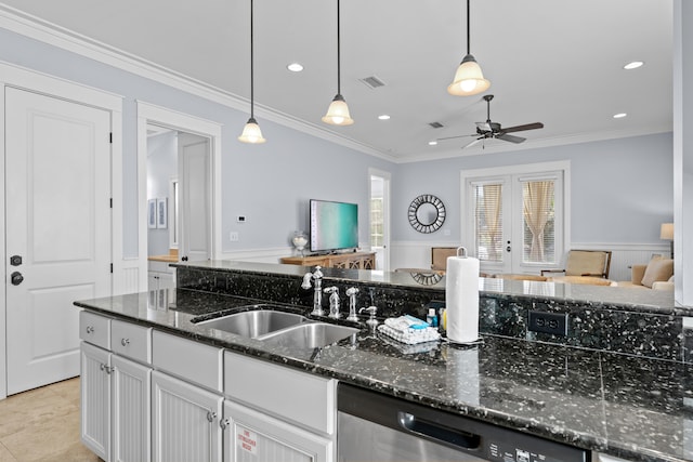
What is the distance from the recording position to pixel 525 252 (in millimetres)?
6504

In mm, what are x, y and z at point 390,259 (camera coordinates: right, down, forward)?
(915, 587, 7809)

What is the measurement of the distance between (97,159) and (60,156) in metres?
0.27

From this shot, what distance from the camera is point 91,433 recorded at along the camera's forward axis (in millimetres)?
1913

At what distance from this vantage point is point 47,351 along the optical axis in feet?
9.55

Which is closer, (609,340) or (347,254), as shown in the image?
(609,340)

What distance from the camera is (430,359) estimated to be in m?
1.16

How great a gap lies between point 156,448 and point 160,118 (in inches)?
119

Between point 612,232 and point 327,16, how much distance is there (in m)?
5.51

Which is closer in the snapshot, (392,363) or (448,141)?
(392,363)

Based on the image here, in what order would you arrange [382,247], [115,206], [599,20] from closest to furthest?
[599,20], [115,206], [382,247]

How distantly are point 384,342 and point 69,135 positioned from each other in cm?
314

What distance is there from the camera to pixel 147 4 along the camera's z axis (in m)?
2.55

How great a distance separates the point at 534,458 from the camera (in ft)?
2.59

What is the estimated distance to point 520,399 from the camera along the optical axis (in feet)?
2.88

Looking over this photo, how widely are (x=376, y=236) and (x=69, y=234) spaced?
6.18m

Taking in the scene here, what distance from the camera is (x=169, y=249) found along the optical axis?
605 centimetres

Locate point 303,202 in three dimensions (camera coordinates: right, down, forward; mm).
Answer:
(-624, -411, 5465)

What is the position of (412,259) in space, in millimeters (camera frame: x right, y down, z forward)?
(1339, 575, 7652)

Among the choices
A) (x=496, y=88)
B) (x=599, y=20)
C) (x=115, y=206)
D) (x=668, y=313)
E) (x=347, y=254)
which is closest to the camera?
(x=668, y=313)

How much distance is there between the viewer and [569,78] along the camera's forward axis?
378 centimetres

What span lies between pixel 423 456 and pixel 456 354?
1.18ft

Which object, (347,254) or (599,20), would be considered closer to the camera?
(599,20)
